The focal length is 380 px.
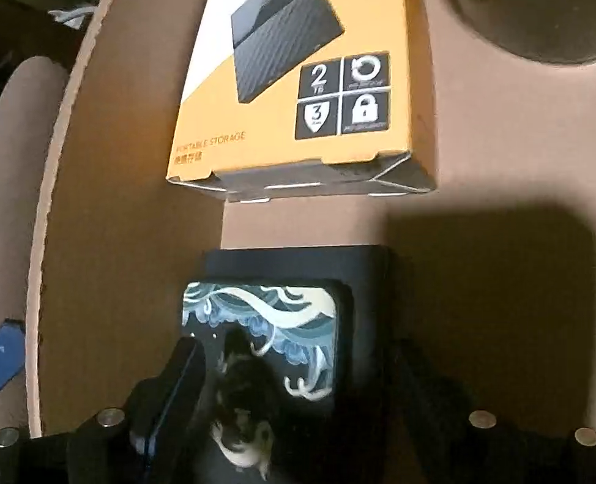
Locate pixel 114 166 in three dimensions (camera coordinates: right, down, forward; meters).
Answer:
(-0.075, -0.031, 0.139)

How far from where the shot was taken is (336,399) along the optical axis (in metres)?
0.118

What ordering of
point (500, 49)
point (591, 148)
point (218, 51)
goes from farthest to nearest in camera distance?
point (218, 51) > point (500, 49) > point (591, 148)

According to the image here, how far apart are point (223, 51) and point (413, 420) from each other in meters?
0.155

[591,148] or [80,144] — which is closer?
[591,148]

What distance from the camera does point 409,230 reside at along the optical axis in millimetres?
133

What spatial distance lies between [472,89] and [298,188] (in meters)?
0.080

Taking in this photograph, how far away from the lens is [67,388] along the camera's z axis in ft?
0.391

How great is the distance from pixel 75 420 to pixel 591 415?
192 millimetres

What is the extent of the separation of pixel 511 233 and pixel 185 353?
0.113 metres

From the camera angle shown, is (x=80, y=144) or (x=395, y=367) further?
(x=80, y=144)

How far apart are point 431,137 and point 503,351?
7.8 cm

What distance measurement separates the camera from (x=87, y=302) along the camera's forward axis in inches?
5.09

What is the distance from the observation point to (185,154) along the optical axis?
0.486 ft

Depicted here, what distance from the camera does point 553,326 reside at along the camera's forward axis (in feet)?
0.333

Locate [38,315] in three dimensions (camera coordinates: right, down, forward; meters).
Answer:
(-0.096, 0.027, 0.114)

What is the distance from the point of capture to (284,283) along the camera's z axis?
134mm

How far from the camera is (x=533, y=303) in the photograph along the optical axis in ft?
0.350

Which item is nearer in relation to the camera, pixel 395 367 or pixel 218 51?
pixel 395 367

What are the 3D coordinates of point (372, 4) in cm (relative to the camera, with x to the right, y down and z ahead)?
(2.7, -8.5, 11.4)

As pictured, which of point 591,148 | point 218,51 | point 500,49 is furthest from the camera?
point 218,51

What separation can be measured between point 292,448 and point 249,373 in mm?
33

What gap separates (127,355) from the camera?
5.57 inches
